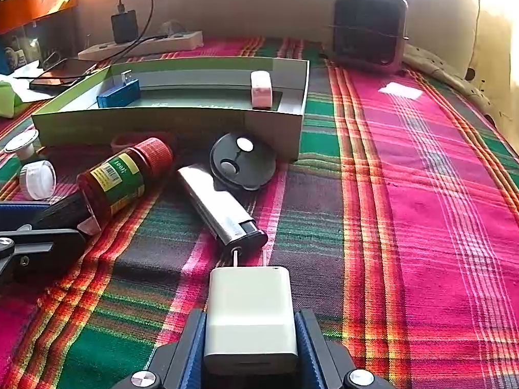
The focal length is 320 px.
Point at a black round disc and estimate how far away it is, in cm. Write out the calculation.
Pixel: (243, 160)
Edge pixels: (210, 153), (273, 173)
Apparent span = √((273 - 210)² + (173 - 153)²) = 66 px
Actual span ≈ 4.0 cm
Distance = focal length × actual span / apparent span = 320 × 4.0 / 66 = 19.4 cm
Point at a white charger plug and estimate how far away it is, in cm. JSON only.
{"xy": [250, 321], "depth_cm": 10.9}
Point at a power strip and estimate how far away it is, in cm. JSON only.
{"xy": [148, 44], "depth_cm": 48.8}
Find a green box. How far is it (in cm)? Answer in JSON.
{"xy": [168, 123], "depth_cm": 21.3}
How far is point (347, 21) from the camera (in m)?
0.356
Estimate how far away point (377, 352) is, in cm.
11.8
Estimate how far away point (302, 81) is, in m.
0.304
